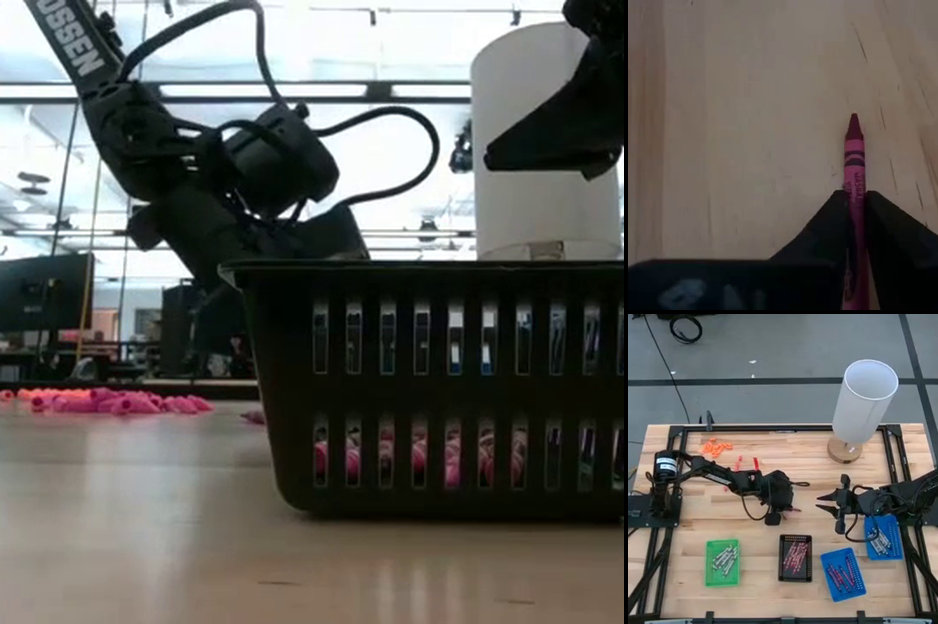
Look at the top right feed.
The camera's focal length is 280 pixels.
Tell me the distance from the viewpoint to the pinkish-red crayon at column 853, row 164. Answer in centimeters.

10.0 cm

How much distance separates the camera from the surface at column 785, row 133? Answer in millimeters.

113 mm

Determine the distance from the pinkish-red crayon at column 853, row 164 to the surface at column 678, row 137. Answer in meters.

0.069 m

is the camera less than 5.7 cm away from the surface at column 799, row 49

no

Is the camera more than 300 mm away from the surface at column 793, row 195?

no

